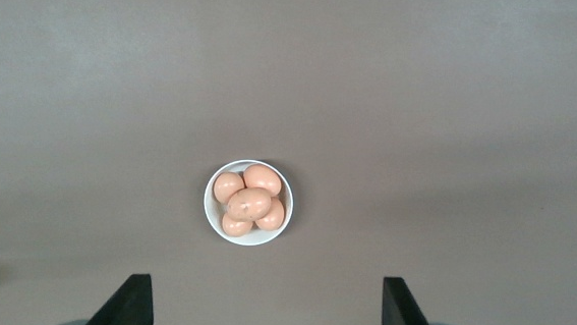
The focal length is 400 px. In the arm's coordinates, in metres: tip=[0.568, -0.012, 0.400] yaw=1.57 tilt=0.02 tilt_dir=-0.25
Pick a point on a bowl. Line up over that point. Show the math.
Bowl: pixel (214, 209)
Spot straight below the gripper: (287, 147)
Offset right in the picture ≈ -0.100 m
Offset up in the picture ≈ -0.079 m
Picture right, in the arm's axes = (cos(yaw), sin(yaw)) = (cos(1.57), sin(1.57)) = (0.001, 1.000)
Picture up, in the arm's axes = (-sin(yaw), cos(yaw)) = (-1.000, 0.001)
Move = offset right * picture right + offset up * picture up = -0.100 * (0.001, 1.000) + (-0.079) * (-1.000, 0.001) = (0.079, -0.100) m
New position = tip + move = (0.568, -0.012) + (0.079, -0.100) = (0.647, -0.112) m
Distance to move = sqrt(0.079^2 + (-0.100)^2) = 0.127 m
Lined up before moving (within 0.02 m)? 0.127 >= 0.02, so no
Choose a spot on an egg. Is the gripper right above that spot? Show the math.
Egg: pixel (258, 176)
Spot straight below the gripper: (287, 147)
Offset right in the picture ≈ -0.037 m
Offset up in the picture ≈ -0.032 m
Picture right, in the arm's axes = (cos(yaw), sin(yaw)) = (cos(1.57), sin(1.57)) = (0.001, 1.000)
Picture up, in the arm's axes = (-sin(yaw), cos(yaw)) = (-1.000, 0.001)
Move = offset right * picture right + offset up * picture up = -0.037 * (0.001, 1.000) + (-0.032) * (-1.000, 0.001) = (0.032, -0.037) m
New position = tip + move = (0.568, -0.012) + (0.032, -0.037) = (0.600, -0.049) m
Distance to move = sqrt(0.032^2 + (-0.037)^2) = 0.049 m
Lined up (within 0.02 m)? 0.049 >= 0.02, so no
